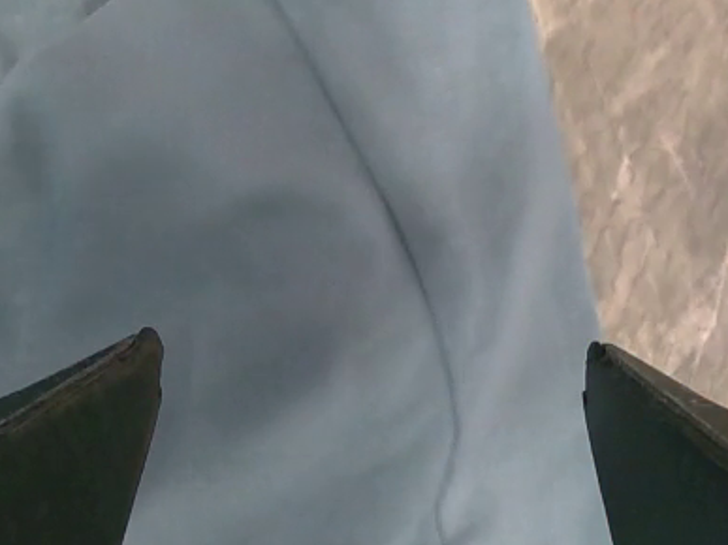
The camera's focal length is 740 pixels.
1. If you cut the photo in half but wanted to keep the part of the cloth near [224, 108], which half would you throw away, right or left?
Right
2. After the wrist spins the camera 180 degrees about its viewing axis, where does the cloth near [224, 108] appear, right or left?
Right
